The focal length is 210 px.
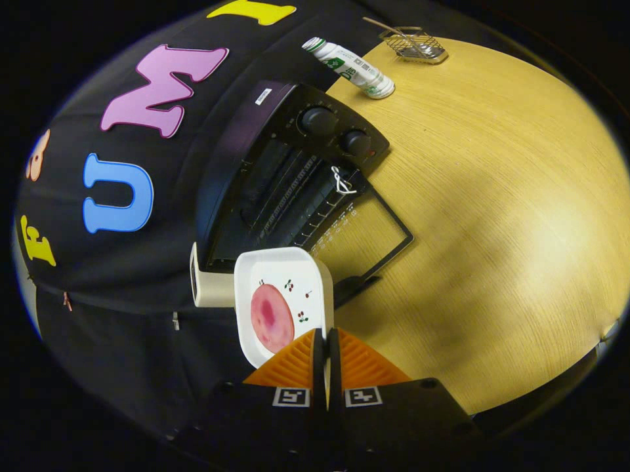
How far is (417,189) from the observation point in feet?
0.881

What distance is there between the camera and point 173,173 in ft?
1.847

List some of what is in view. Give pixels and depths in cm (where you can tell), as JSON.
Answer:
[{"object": "wooden table", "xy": [495, 229], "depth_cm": 18.4}, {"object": "small wire rack", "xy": [415, 44]}, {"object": "white plate", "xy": [298, 276]}, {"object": "toaster oven", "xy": [278, 177]}]

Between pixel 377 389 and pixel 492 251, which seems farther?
pixel 492 251

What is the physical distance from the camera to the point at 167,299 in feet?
2.938

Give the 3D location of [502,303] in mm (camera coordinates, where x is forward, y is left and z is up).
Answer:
(164, -214, -87)

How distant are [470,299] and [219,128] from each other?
0.748m

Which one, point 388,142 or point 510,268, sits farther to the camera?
point 388,142

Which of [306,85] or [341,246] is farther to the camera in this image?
[341,246]

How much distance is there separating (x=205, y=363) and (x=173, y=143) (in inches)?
45.80

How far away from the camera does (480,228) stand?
0.652ft

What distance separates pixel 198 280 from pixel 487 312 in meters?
0.635

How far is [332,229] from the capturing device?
383mm

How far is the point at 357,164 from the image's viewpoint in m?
0.289

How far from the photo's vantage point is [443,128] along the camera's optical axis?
0.234 metres

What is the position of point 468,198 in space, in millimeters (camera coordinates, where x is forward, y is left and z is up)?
(212, -187, 55)

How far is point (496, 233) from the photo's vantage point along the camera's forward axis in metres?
0.182

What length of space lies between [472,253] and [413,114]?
26.7 centimetres
